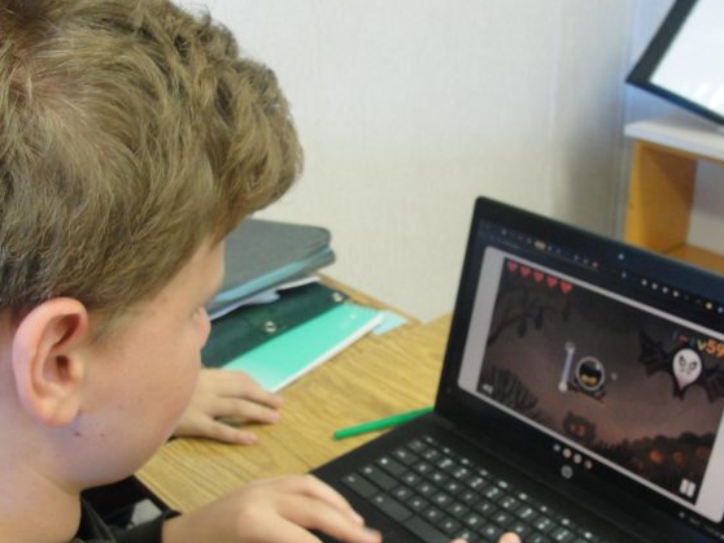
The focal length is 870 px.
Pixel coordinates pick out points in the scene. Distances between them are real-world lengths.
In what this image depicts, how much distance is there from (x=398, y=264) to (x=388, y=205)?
16 centimetres

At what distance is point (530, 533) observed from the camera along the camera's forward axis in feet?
2.41

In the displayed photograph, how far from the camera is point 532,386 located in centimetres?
81

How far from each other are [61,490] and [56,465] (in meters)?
0.04

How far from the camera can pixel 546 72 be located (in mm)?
2056

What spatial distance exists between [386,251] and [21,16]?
1.41 meters

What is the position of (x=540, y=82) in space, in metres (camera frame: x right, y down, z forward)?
(0.42, -0.45, 2.05)

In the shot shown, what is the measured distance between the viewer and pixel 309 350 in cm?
108

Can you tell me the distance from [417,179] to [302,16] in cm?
47

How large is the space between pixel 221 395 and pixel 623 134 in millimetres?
1680

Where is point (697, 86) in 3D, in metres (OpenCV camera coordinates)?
(0.68, -0.37, 1.77)

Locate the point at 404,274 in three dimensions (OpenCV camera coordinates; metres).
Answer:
(0.10, 0.01, 1.97)

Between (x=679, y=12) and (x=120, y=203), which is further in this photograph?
(x=679, y=12)

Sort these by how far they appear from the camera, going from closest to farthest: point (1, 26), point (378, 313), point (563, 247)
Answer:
point (1, 26) < point (563, 247) < point (378, 313)

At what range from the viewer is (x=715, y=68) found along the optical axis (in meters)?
1.78

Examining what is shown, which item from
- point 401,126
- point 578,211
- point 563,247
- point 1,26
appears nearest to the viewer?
point 1,26

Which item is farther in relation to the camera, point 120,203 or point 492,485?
point 492,485

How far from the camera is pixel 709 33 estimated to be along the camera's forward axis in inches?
71.4

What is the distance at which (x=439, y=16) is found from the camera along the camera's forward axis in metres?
1.77

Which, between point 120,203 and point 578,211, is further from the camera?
point 578,211

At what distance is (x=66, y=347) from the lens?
532mm

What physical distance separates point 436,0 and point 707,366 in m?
1.24

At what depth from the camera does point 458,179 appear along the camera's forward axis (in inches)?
77.7
